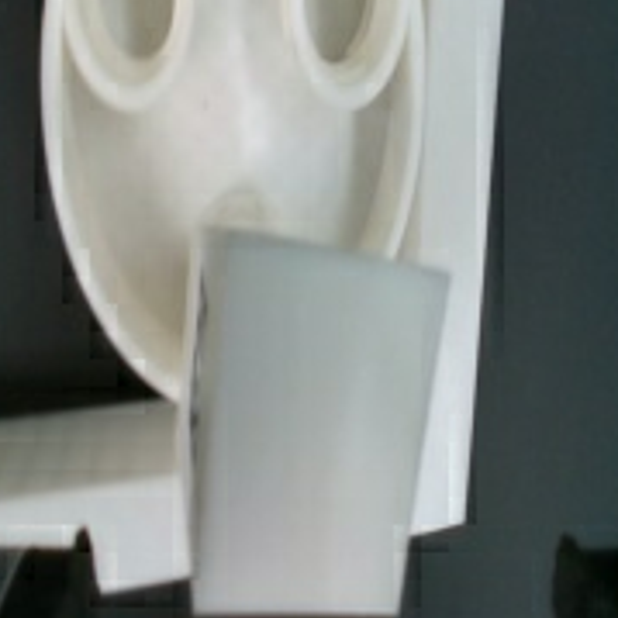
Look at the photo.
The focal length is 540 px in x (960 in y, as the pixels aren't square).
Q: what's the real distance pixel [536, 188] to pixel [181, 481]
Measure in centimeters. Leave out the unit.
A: 13.5
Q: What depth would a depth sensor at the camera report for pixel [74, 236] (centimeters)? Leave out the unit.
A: 14.1
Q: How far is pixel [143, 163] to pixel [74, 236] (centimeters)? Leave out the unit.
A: 2.8
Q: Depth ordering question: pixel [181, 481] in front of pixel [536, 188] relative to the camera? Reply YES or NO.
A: YES
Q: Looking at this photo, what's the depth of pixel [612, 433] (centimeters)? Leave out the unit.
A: 22.4
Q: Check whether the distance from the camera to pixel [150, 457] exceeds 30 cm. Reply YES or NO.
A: NO
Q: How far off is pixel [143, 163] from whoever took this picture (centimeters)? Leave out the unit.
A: 16.2
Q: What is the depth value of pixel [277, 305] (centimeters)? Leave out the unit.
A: 9.0
